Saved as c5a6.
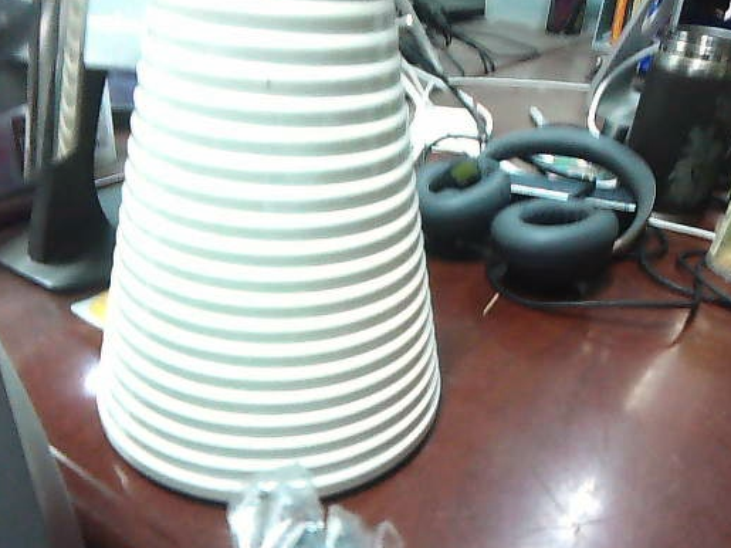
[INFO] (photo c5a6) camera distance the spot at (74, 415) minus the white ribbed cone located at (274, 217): 78 millimetres
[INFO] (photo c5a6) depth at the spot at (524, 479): 293 millimetres
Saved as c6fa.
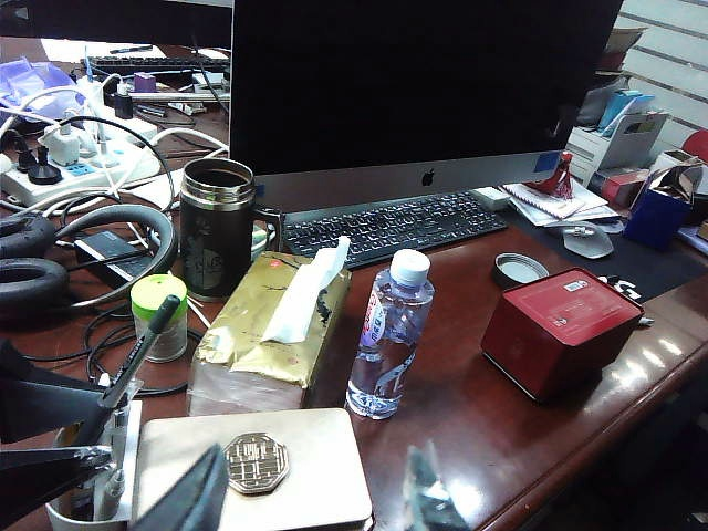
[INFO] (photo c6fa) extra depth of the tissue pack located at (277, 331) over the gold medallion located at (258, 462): 99 millimetres
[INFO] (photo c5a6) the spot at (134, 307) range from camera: 264 millimetres
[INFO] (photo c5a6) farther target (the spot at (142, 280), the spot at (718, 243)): The spot at (718, 243)
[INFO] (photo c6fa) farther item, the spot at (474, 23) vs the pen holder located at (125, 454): The spot at (474, 23)
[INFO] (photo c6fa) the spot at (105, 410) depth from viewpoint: 311 millimetres
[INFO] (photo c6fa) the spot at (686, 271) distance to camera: 920 millimetres
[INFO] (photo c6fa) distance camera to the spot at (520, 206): 994 millimetres
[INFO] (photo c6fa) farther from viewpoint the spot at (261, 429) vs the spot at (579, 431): The spot at (579, 431)
